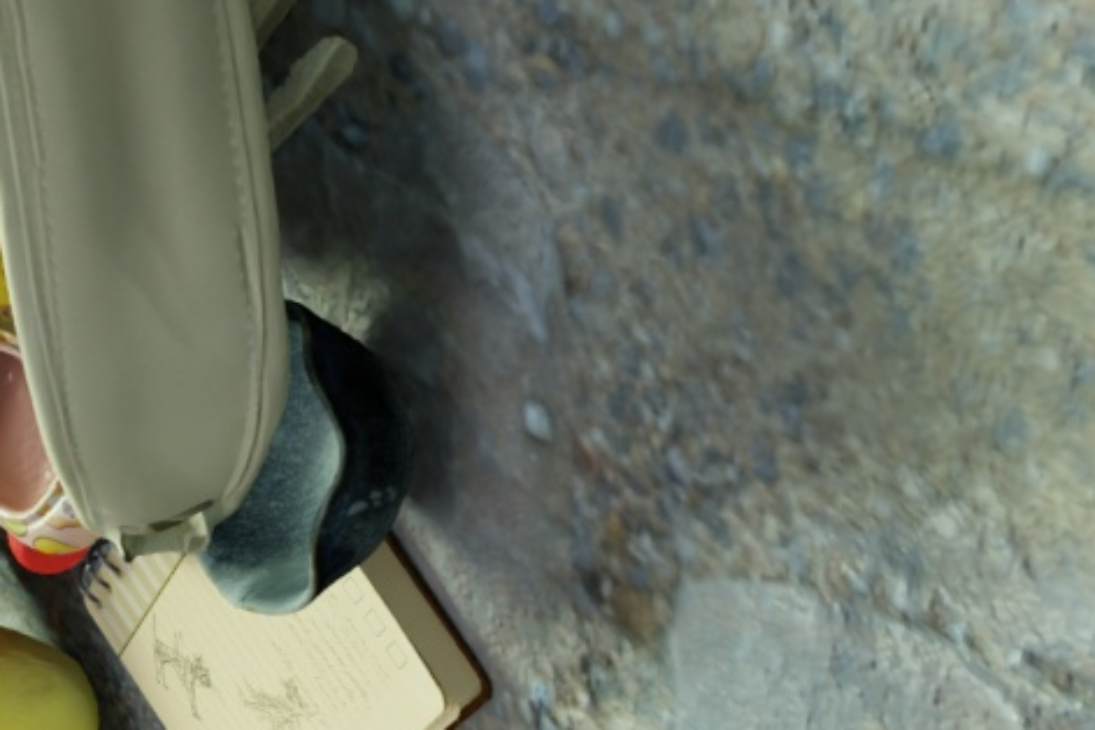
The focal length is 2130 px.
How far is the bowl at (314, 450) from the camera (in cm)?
73.4
